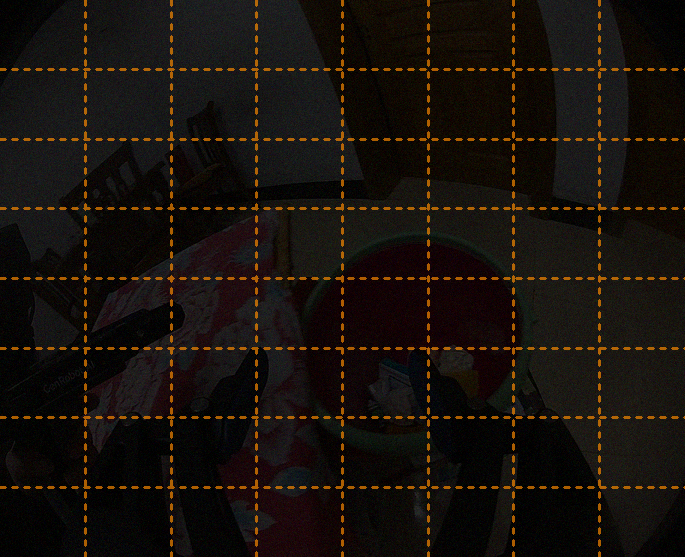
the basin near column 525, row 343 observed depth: 0.172 m
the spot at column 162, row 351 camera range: 0.285 m
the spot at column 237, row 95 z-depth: 1.269 m
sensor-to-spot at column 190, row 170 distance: 1.953 m
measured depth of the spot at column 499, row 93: 0.805 m
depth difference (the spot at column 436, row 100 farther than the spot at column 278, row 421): 0.853 m
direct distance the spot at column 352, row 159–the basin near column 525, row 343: 1.375 m
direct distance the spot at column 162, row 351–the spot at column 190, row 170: 2.302 m
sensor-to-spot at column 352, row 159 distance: 1.334 m
